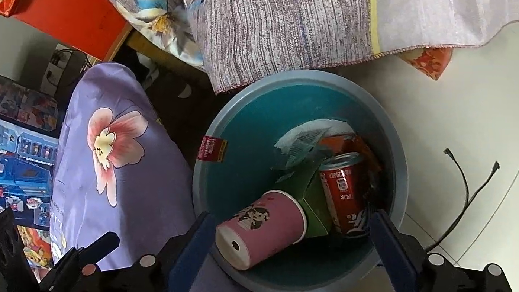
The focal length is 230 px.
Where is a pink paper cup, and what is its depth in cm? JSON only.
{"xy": [263, 231], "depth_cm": 21.1}
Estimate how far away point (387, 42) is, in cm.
23.7
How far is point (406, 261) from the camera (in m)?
0.072
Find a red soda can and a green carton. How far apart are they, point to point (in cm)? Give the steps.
Red soda can: pixel (342, 193), depth: about 25.0 cm
Green carton: pixel (313, 201), depth: about 26.6 cm
Offset across the image: about 3.3 cm
Depth offset = 26.6 - 25.0 = 1.6 cm
Total distance = sqrt(offset across the image^2 + depth offset^2) = sqrt(3.3^2 + 1.6^2) = 3.7 cm
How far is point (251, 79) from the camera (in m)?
0.257
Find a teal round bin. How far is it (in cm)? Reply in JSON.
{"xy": [258, 108], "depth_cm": 27.7}
